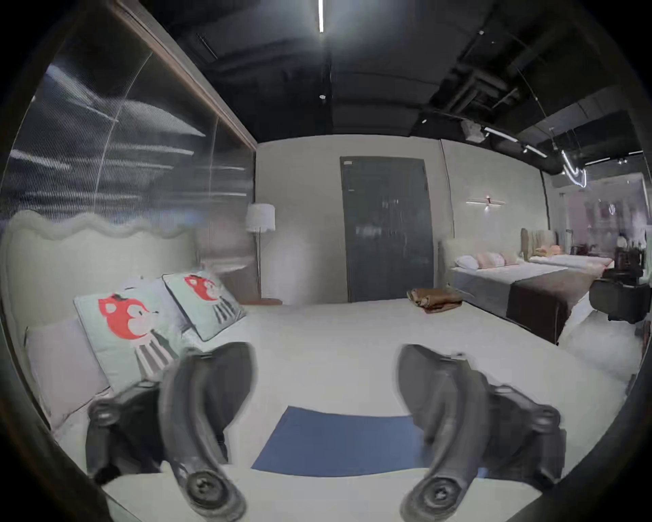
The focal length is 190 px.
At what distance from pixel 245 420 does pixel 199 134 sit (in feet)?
7.213

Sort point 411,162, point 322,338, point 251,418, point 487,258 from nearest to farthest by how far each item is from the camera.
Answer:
point 251,418 → point 322,338 → point 487,258 → point 411,162

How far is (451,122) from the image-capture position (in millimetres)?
2638

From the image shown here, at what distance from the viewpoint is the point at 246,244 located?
254.2cm

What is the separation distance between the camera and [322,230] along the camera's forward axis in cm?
287.2

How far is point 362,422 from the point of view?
33.4 cm

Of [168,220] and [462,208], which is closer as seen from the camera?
[168,220]

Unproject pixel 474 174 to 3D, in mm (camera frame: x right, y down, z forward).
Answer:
(2754, -1604, 2683)

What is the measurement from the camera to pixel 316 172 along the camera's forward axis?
2.817m

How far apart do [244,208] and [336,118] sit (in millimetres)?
1889

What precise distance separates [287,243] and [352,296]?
1.301m

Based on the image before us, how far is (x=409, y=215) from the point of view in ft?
9.288

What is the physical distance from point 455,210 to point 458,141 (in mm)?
1437

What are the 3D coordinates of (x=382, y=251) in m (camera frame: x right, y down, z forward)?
(0.854, -0.136, 2.887)

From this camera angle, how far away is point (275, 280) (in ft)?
9.580

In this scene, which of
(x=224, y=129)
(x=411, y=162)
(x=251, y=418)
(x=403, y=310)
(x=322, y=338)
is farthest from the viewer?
(x=411, y=162)

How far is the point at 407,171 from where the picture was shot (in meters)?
2.770

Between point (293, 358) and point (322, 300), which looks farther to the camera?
point (322, 300)

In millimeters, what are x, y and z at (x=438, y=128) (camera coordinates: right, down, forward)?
(2102, -2468, 2663)

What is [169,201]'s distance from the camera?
1093 millimetres

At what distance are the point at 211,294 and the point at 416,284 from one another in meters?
2.897

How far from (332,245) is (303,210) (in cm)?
70.2
